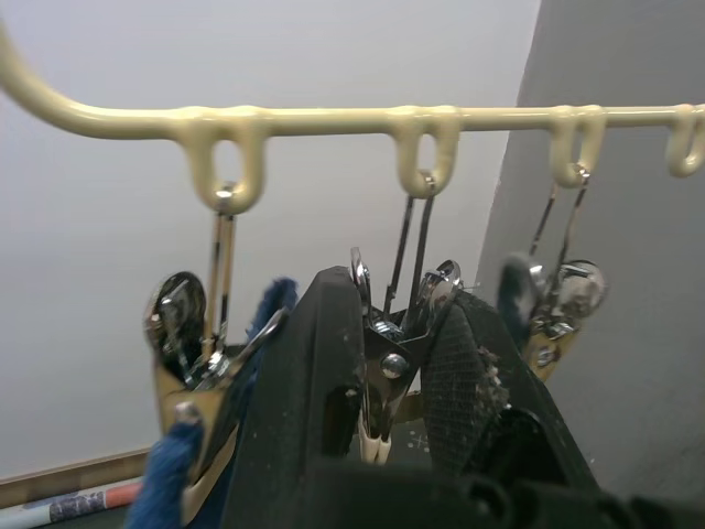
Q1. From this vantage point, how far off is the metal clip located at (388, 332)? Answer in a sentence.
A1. The metal clip located at (388, 332) has a depth from the camera of 8.9 cm.

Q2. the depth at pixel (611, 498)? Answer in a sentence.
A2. From the lens, pixel (611, 498) is about 5.2 cm away.

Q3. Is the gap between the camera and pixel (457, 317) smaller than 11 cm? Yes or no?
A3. Yes

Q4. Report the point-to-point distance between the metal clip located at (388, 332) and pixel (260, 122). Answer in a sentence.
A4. Between the metal clip located at (388, 332) and pixel (260, 122), the distance is 5.2 cm.

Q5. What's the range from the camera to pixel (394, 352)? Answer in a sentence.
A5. Looking through the camera, pixel (394, 352) is about 8.6 cm away.

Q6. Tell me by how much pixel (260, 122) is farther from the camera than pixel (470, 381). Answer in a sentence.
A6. In this image, pixel (260, 122) is behind pixel (470, 381) by roughly 2.3 cm.

